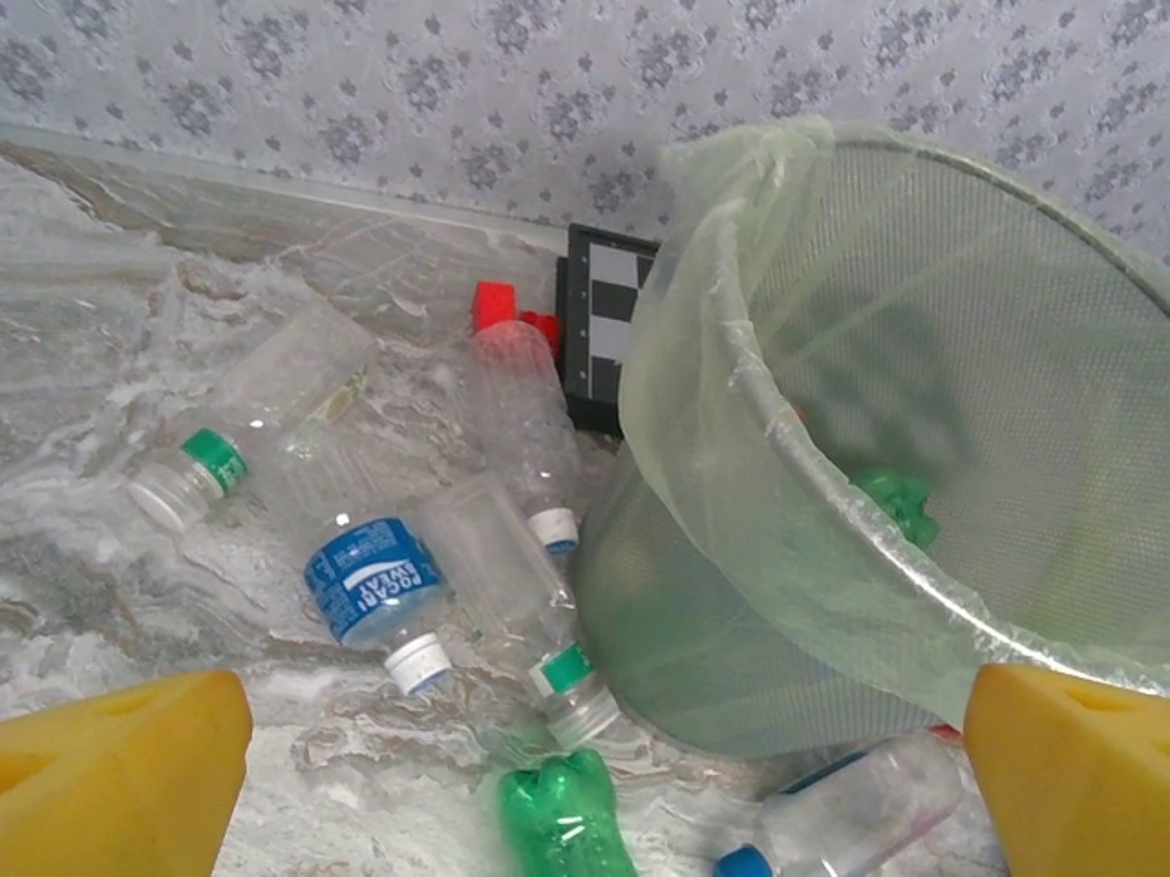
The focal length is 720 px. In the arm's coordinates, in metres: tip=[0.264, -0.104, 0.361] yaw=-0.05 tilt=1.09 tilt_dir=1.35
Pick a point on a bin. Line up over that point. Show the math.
Bin: pixel (732, 622)
Where the gripper would land: below the image
Offset right in the image: about 0.111 m
Offset up in the image: about 0.087 m
Image right, in the arm's axes = (cos(yaw), sin(yaw)) = (cos(-0.05), sin(-0.05)) = (0.999, -0.050)
Image up, in the arm's axes = (-sin(yaw), cos(yaw)) = (0.050, 0.999)
Move = offset right * image right + offset up * image up = 0.111 * (0.999, -0.050) + 0.087 * (0.050, 0.999) = (0.115, 0.081) m
Goal = tip + move = (0.264, -0.104) + (0.115, 0.081) = (0.379, -0.023) m
Distance to move = sqrt(0.115^2 + 0.081^2) = 0.141 m
Already lined up (within 0.02 m)? 0.141 >= 0.02, so no
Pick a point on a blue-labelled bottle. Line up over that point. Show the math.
Blue-labelled bottle: pixel (375, 583)
Where the gripper would land: below the image
Offset right in the image: about -0.036 m
Offset up in the image: about 0.130 m
Image right, in the arm's axes = (cos(yaw), sin(yaw)) = (cos(-0.05), sin(-0.05)) = (0.999, -0.050)
Image up, in the arm's axes = (-sin(yaw), cos(yaw)) = (0.050, 0.999)
Move = offset right * image right + offset up * image up = -0.036 * (0.999, -0.050) + 0.130 * (0.050, 0.999) = (-0.029, 0.132) m
Goal = tip + move = (0.264, -0.104) + (-0.029, 0.132) = (0.235, 0.028) m
Distance to move = sqrt((-0.029)^2 + 0.132^2) = 0.135 m
Already lined up (within 0.02 m)? 0.135 >= 0.02, so no
